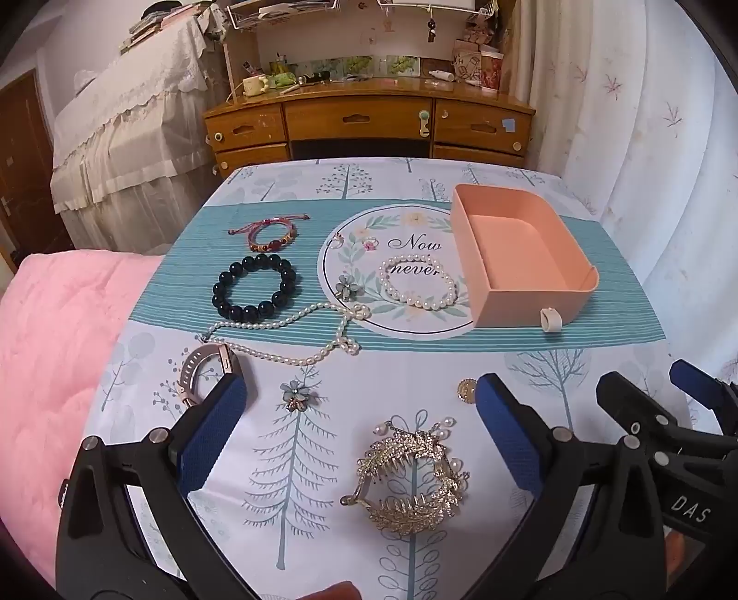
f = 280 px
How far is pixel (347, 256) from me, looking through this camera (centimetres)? 30.2 centimeters
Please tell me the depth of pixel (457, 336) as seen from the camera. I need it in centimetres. 22.9 centimeters
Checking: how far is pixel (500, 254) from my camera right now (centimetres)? 29.1 centimeters
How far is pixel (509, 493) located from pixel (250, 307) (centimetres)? 26.1 centimeters
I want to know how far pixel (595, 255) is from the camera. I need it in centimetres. 29.0 centimeters
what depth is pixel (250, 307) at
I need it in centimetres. 24.5 centimeters
